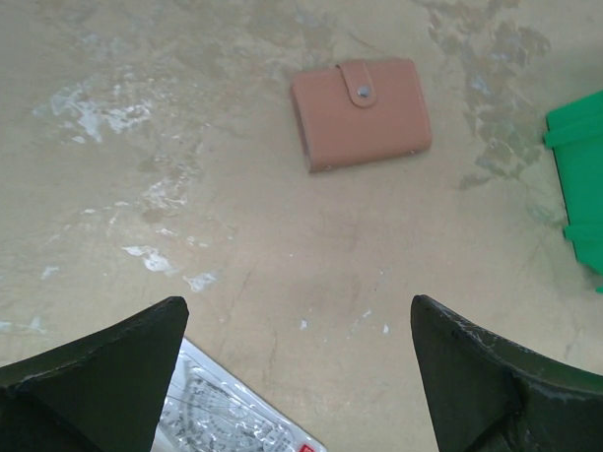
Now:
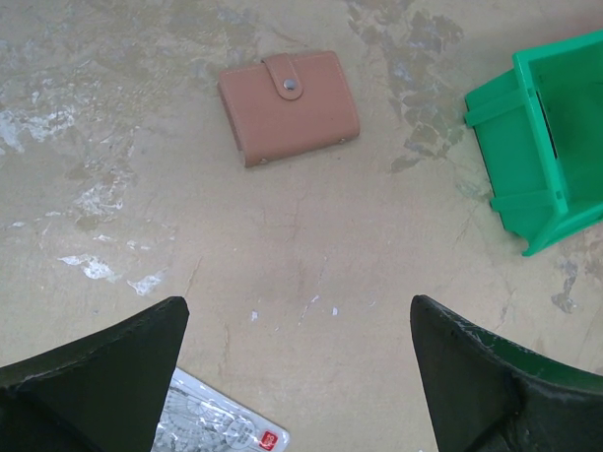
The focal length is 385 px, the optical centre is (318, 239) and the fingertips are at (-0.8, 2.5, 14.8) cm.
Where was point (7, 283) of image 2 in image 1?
[74, 266]
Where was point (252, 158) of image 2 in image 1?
[318, 164]
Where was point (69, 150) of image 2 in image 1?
[142, 143]
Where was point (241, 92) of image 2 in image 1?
[314, 96]
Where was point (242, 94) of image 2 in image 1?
[315, 98]
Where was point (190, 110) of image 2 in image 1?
[261, 111]
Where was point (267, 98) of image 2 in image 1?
[339, 104]
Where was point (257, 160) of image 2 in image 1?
[322, 166]
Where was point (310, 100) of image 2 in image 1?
[383, 109]
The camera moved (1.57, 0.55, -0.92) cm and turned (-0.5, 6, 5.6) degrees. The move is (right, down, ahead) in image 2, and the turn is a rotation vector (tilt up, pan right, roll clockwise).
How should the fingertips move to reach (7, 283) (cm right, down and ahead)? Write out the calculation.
Match in image 1: (74, 266)
Lens distortion: small, but the shift is too small to rely on once the turn is undone
Depth by eye ~ 26.6 cm
Right of the camera ~ -21.8 cm
Down from the camera ~ 3.0 cm
From the fingertips = (right, down, depth) - fingertips = (-21.8, 3.0, 26.6) - (-0.8, 2.5, 14.8) = (-21.0, 0.5, 11.8) cm
Between the fingers? no
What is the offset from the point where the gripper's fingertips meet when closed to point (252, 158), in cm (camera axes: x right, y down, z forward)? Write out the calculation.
Match in image 1: (318, 164)
Lens distortion: small
With the camera's turn undone = (318, 164) rotated by (0.5, -6, -5.6) degrees = (270, 162)
Shift in x = 270 - 252 = 18 px
Pixels from centre = 270 - 318 = -48 px
Depth = (focal length * move right - pixels from centre * move ahead) / shift = (385 * 1.57 - (-48) * (-0.92)) / 18 = (604.45 - 44.16) / 18 = 560.29 / 18 = 31.1 cm
Right of the camera = (x - centre x) * depth / focal length = (252 - 318) * 31.1 / 385 = -5.3 cm
Down from the camera = (y - centre y) * depth / focal length = (158 - 239) * 31.1 / 385 = -6.5 cm
From the fingertips = (right, down, depth) - fingertips = (-5.3, -6.5, 31.1) - (-0.8, 2.5, 14.8) = (-4.5, -9.0, 16.3) cm
Between the fingers? no
